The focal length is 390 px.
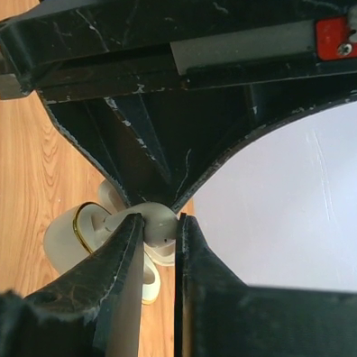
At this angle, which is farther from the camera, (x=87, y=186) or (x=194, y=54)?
(x=87, y=186)

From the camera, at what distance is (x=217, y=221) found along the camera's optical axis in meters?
0.70

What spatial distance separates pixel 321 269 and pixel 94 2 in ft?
1.92

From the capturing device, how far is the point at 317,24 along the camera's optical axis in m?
0.07

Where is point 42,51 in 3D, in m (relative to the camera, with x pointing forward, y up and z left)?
(0.089, 0.030, 0.032)

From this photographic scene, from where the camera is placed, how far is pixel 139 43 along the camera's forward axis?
0.08 metres

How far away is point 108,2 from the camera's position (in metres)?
0.08

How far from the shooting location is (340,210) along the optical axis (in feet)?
1.92

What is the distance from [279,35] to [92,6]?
0.04 metres

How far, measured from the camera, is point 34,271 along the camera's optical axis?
42.2cm

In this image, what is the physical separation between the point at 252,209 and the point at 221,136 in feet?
1.84

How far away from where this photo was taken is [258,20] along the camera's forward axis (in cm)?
7.2

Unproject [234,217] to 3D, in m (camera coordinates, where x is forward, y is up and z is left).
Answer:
(0.680, -0.067, -0.098)

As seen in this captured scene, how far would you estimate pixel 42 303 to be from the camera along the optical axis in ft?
0.23

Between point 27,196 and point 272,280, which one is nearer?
point 27,196
